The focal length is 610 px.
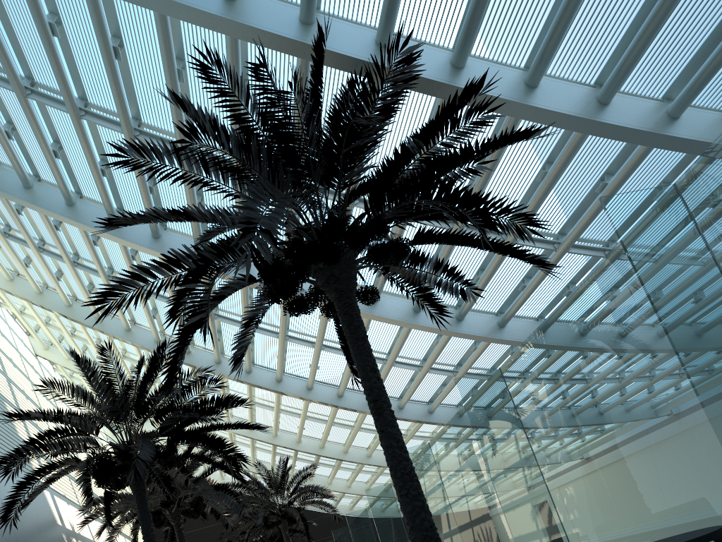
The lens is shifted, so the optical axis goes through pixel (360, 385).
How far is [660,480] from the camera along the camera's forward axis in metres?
4.30

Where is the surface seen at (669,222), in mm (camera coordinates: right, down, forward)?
(1749, -923, 3486)

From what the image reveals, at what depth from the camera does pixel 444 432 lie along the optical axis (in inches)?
321

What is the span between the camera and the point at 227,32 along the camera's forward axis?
24.6 ft

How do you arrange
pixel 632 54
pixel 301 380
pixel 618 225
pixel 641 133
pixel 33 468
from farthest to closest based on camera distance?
pixel 301 380 > pixel 33 468 > pixel 641 133 > pixel 632 54 > pixel 618 225

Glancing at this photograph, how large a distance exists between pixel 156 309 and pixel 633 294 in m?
15.3

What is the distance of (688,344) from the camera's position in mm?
3211

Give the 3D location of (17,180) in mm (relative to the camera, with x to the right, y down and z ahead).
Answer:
(-7241, -4319, 12950)

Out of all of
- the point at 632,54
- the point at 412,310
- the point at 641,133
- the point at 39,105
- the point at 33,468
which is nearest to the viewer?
the point at 632,54

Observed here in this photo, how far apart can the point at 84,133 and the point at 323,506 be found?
57.2ft

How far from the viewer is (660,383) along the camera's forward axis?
13.4 feet

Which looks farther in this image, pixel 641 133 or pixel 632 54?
pixel 641 133

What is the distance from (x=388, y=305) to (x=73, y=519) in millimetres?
10571

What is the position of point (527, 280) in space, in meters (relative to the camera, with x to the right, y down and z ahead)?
(3.32, -2.09, 12.24)

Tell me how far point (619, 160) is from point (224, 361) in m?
12.7

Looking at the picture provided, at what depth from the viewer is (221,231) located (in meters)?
8.19

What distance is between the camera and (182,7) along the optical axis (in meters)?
7.33

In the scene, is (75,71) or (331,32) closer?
(331,32)

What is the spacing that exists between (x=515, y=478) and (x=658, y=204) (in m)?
3.01

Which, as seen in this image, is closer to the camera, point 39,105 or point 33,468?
point 39,105

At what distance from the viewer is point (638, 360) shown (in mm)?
4231

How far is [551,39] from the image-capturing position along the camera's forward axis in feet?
23.2

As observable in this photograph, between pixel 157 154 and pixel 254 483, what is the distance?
18777 mm
